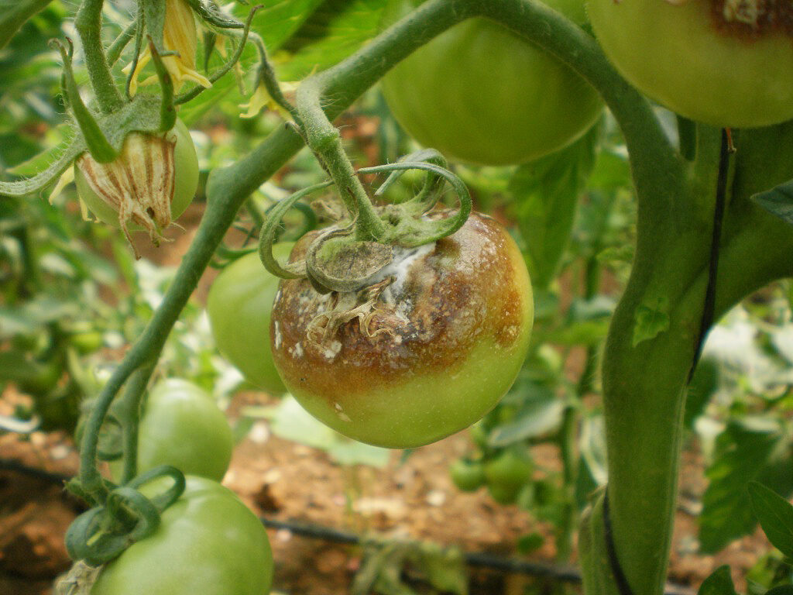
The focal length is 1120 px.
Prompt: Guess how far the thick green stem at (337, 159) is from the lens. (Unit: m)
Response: ~0.241 metres.

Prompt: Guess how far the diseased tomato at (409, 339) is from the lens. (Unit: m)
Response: ~0.254 metres.

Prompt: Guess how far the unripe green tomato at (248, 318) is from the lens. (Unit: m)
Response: ~0.337 metres.

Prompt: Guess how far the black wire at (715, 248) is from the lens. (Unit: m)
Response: ~0.297 metres.

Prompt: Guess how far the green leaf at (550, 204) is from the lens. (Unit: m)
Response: ~0.414 metres.

